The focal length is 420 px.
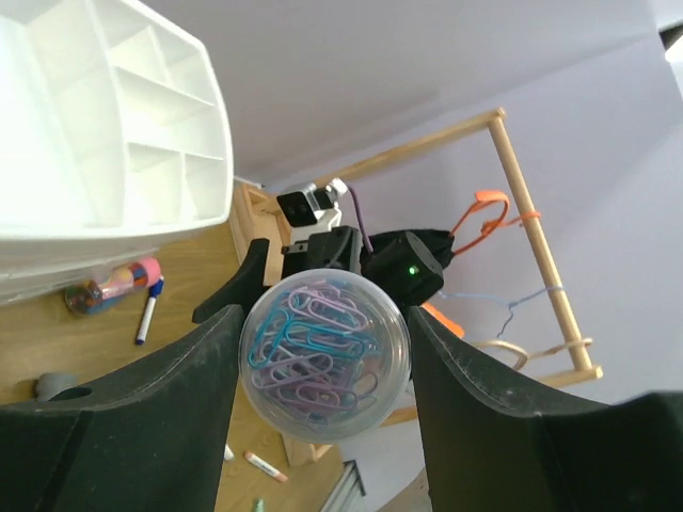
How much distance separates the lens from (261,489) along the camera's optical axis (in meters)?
0.696

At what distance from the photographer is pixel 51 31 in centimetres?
28.0

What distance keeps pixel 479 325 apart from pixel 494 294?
0.076 metres

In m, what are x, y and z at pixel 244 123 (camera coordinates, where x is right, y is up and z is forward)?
(-0.179, 0.249, 0.752)

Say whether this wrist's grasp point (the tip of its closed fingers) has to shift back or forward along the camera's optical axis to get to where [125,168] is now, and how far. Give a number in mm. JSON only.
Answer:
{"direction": "forward", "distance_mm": 129}

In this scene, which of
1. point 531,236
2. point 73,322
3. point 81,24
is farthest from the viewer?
point 531,236

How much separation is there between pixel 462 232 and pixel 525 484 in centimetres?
89.7

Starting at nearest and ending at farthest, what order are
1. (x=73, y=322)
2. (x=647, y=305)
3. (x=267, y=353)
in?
(x=267, y=353) < (x=73, y=322) < (x=647, y=305)

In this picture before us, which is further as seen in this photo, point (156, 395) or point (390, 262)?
point (390, 262)

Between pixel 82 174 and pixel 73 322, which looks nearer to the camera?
pixel 82 174

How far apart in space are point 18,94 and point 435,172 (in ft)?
2.674

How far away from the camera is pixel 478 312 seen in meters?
0.921

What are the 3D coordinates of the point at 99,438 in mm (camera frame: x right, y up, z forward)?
(-37, -27, 63)

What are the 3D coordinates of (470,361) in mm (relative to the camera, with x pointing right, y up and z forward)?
(28, -22, 93)

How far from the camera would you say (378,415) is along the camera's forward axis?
0.451 feet

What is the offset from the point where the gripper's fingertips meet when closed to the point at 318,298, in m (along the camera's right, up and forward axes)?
(-0.003, 0.006, -0.004)

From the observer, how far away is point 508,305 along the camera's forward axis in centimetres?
88.3

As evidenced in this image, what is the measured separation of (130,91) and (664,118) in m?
0.994

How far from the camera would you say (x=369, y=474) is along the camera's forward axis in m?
1.055

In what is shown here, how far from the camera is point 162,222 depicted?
0.317m

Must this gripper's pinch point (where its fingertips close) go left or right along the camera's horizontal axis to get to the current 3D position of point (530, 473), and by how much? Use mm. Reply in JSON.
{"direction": "right", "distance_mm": 33}

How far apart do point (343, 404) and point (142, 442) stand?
2.88 inches

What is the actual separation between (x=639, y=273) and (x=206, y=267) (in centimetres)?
87.8

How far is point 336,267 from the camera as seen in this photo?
36.2cm

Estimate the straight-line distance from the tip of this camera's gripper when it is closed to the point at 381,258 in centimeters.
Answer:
29.8

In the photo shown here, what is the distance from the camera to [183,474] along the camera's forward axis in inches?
3.72

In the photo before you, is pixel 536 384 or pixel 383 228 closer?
pixel 536 384
